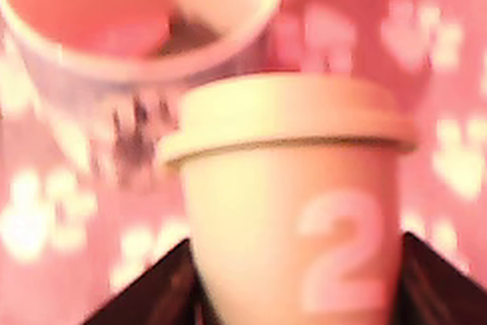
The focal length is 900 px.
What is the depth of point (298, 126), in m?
0.105
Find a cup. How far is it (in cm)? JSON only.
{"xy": [286, 156], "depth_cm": 10.7}
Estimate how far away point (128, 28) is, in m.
0.324
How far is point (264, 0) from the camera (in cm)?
25.1
